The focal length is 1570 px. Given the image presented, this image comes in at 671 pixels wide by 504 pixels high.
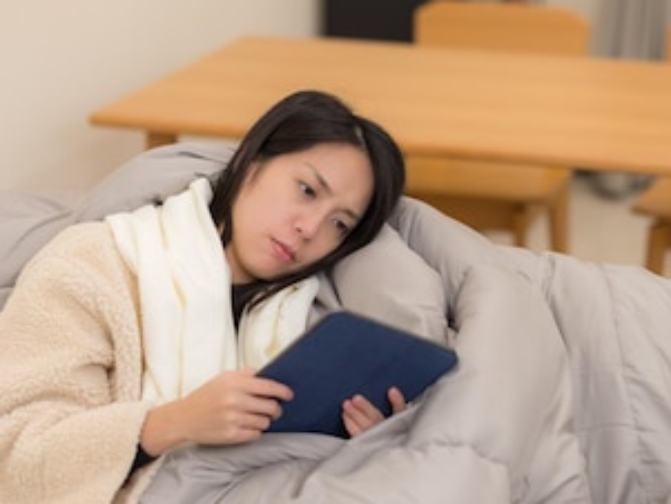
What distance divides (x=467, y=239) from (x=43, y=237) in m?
0.57

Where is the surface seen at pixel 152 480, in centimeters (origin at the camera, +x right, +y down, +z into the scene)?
(-21, 26, 177)

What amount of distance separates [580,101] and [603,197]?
181cm

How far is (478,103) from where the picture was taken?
10.3ft

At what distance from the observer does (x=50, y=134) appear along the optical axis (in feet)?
11.0

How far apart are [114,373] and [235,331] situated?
17 cm

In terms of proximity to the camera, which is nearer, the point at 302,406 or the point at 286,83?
the point at 302,406

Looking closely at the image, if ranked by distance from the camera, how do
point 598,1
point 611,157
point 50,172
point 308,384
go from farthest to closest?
point 598,1 > point 50,172 > point 611,157 > point 308,384

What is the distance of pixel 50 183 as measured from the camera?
11.1ft

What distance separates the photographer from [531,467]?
72.2 inches

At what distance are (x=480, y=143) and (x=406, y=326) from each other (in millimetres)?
1071

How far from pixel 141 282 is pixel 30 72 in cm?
149

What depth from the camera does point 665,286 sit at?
2.07 m

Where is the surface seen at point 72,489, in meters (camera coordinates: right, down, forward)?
(-0.29, 0.26, 1.74)

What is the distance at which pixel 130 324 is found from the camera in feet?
6.05

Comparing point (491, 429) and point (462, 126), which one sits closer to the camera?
point (491, 429)

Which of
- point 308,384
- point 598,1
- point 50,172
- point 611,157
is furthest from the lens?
point 598,1

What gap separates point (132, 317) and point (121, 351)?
0.14 feet

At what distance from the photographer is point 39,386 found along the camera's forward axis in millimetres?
1796

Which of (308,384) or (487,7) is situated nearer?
(308,384)

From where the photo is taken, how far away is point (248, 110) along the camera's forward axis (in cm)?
306

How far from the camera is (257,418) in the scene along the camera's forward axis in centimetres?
170

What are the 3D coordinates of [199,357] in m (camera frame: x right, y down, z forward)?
(-0.16, 0.13, 1.86)
